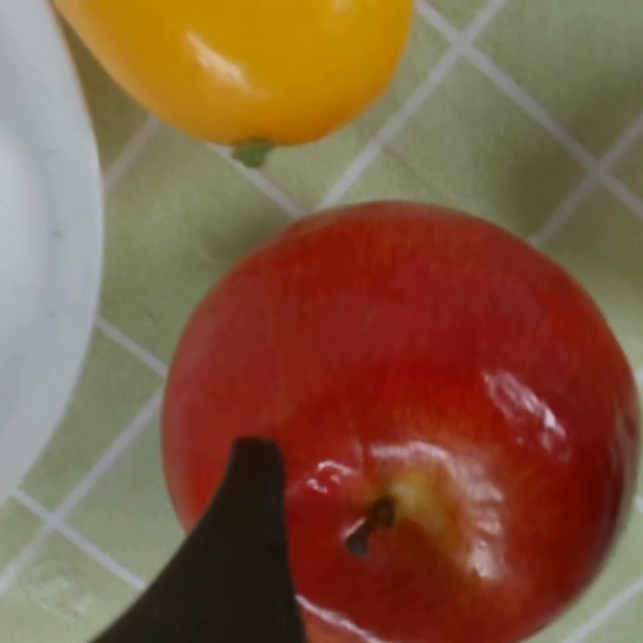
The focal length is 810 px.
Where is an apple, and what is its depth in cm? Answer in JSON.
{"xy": [440, 385], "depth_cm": 11.5}
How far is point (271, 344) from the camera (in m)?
0.124
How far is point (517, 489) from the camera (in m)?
0.114
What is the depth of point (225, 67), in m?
0.123
